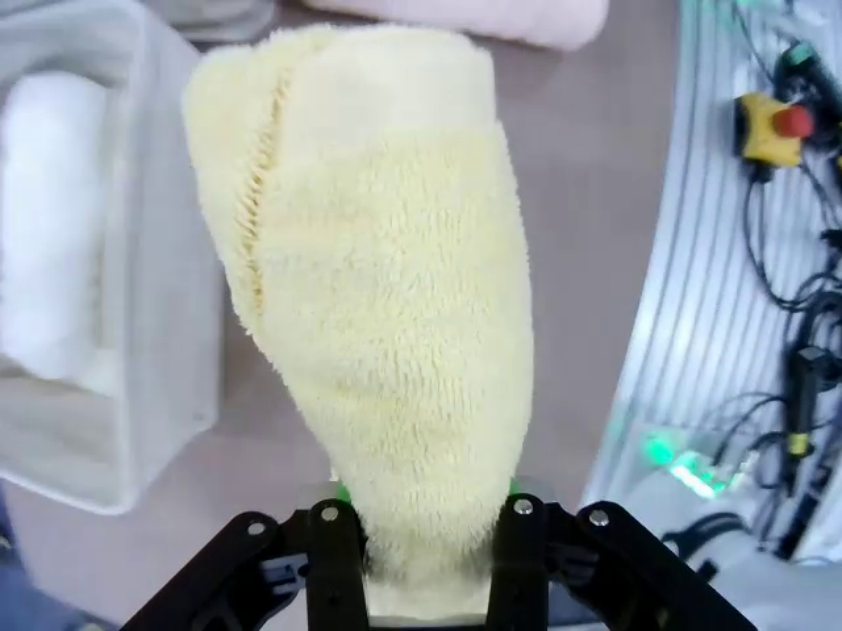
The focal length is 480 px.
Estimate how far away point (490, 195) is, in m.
0.092
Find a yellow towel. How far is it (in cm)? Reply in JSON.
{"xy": [349, 151], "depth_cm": 8.2}
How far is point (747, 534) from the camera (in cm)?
39.5
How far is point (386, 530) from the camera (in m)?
0.105
